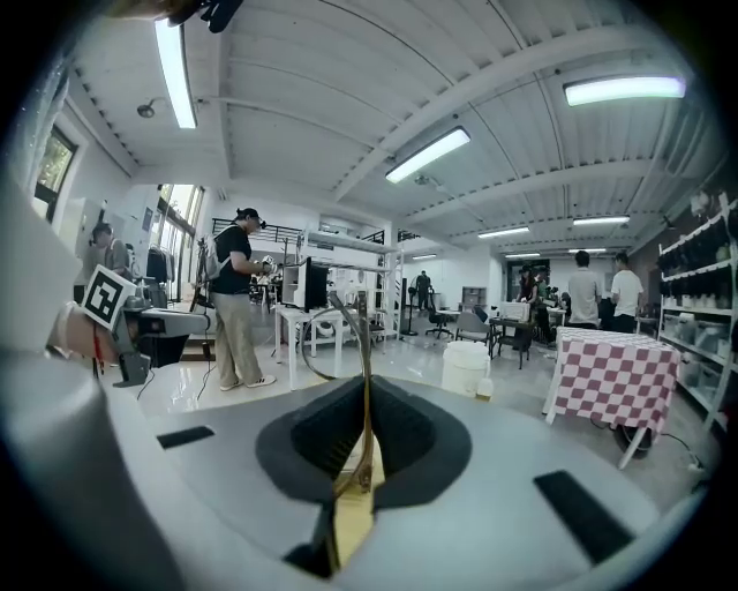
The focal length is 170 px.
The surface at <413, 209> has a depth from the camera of 3.6 m.
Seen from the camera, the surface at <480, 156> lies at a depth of 1.7 m.
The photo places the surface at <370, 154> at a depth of 1.9 m.
